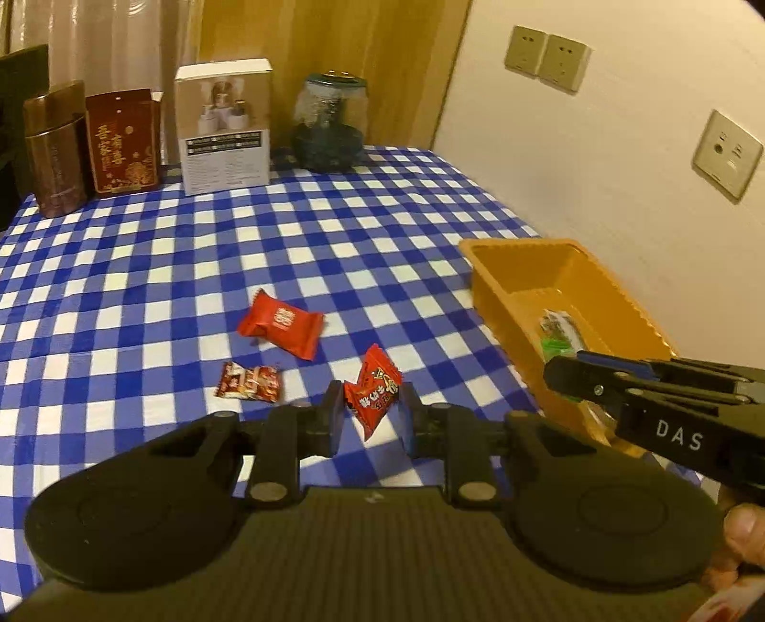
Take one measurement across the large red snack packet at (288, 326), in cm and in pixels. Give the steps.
Actual span ≈ 6.4 cm
Edge pixels: (249, 311), (318, 338)
Span in the image = √((318 − 249)² + (338 − 311)²) = 74 px
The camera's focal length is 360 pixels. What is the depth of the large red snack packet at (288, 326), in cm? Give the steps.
Distance from the camera = focal length × actual span / span in the image = 360 × 6.4 / 74 = 31.1 cm
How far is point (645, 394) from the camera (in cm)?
10.3
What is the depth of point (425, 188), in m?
0.589
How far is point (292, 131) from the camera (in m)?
0.539
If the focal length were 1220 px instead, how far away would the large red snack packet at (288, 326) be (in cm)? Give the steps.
Distance from the camera = focal length × actual span / span in the image = 1220 × 6.4 / 74 = 105.5 cm
